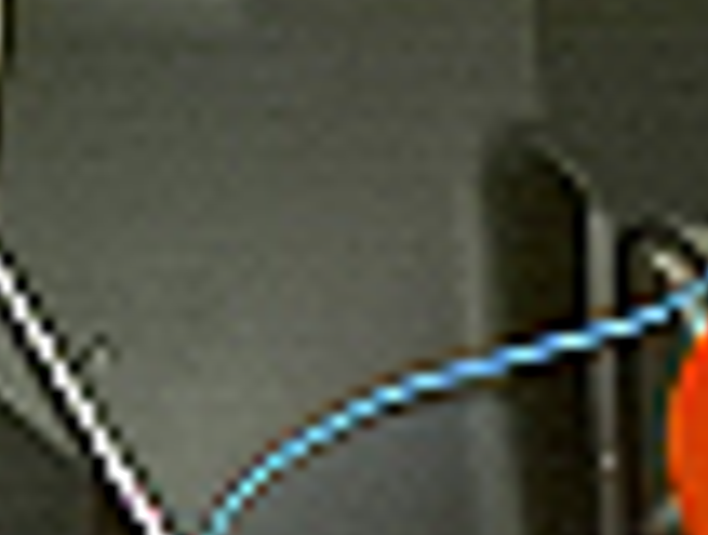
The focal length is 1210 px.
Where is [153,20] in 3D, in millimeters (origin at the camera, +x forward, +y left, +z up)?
(480, 76, 97)

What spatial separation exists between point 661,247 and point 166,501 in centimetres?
18.9

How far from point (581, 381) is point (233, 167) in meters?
0.153

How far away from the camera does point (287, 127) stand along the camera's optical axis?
18.86 inches

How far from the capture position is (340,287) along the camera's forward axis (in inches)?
18.12

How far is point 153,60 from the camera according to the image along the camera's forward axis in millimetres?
474

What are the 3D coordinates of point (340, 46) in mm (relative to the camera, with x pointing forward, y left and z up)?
(497, 5, 91)

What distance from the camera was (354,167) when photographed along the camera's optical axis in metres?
0.480

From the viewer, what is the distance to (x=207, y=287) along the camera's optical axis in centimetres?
44.8

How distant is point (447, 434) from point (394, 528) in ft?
0.126

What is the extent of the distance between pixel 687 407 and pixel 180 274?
311mm

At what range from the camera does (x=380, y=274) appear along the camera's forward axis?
1.530 feet

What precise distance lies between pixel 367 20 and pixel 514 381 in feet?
0.537

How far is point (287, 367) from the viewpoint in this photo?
1.460 ft

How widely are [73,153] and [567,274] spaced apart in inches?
7.32

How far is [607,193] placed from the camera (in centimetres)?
54.9

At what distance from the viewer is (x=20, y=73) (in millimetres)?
458

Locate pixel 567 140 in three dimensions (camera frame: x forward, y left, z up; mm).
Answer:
(557, -100, 59)
